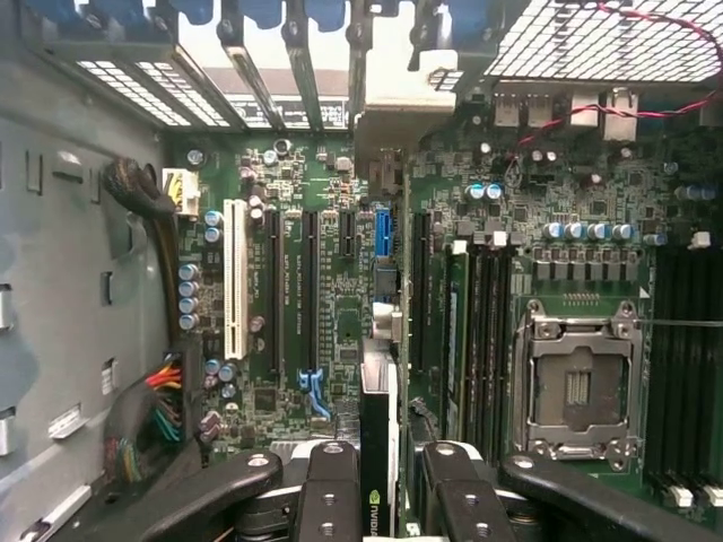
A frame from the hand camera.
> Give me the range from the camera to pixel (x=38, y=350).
14.9cm
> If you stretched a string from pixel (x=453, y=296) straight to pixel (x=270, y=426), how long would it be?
12.8cm
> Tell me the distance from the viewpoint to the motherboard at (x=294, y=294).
25.2cm
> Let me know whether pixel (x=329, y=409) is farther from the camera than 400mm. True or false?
False
